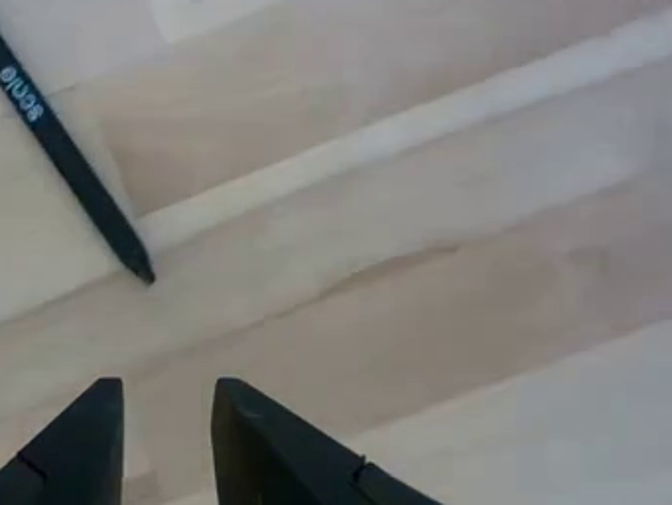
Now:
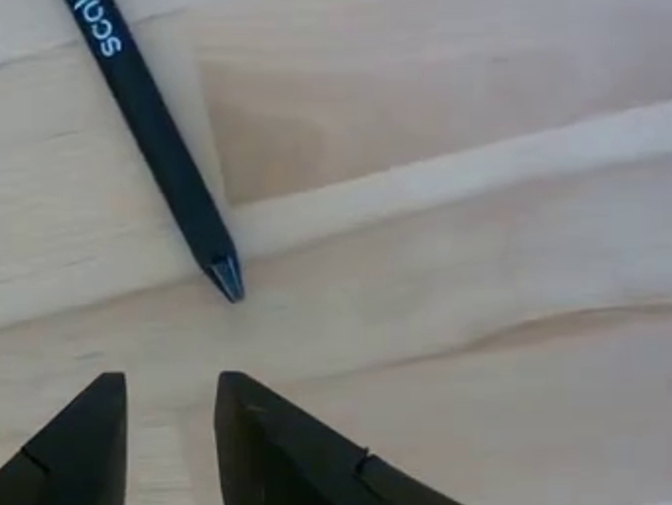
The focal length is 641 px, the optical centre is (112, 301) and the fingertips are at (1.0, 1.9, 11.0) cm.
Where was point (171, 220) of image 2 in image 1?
[96, 232]
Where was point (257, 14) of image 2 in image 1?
[137, 80]
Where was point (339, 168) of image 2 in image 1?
[212, 178]
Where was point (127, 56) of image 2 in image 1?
[46, 118]
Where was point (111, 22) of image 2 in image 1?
[33, 96]
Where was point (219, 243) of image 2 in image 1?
[133, 245]
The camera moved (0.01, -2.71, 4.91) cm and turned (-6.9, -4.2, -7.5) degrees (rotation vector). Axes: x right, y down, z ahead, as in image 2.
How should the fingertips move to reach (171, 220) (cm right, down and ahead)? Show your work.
Match in image 1: (96, 232)
Lens distortion: small
Without the rotation = (96, 232) rotated by (6.9, 4.2, 7.5) degrees = (158, 154)
Shift in y = 154 - 220 = -66 px
Pixels from centre = 154 - 301 = -147 px
Depth = (focal length * move down - pixels from centre * move ahead) / shift = (641 * (-2.71) - (-147) * 4.91) / (-66) = (-1737.11 - (-721.77)) / (-66) = -1015.34 / (-66) = 15.4 cm
Right of the camera = (x - centre x) * depth / focal length = (171 - 112) * 15.4 / 641 = 1.4 cm
Down from the camera = (y - centre y) * depth / focal length = (220 - 301) * 15.4 / 641 = -1.9 cm
Offset = (right, down, depth) - fingertips = (1.4, -1.9, 15.4) - (1.0, 1.9, 11.0) = (0.4, -3.8, 4.4) cm
If I closed now, would that point be between the fingertips? no
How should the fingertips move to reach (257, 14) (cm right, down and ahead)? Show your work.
Match in image 1: (137, 80)
Lens distortion: small
Without the rotation = (137, 80) rotated by (6.9, 4.2, 7.5) degrees = (222, -4)
Shift in x = 222 - 257 = -35 px
Pixels from centre = 222 - 112 = 110 px
Depth = (focal length * move right - pixels from centre * move ahead) / shift = (641 * 0.01 - 110 * 4.91) / (-35) = (6.41 - 540.1) / (-35) = -533.69 / (-35) = 15.2 cm
Right of the camera = (x - centre x) * depth / focal length = (257 - 112) * 15.2 / 641 = 3.4 cm
Down from the camera = (y - centre y) * depth / focal length = (14 - 301) * 15.2 / 641 = -6.8 cm
Offset = (right, down, depth) - fingertips = (3.4, -6.8, 15.2) - (1.0, 1.9, 11.0) = (2.4, -8.7, 4.2) cm
If I closed now, would that point be between the fingertips? no
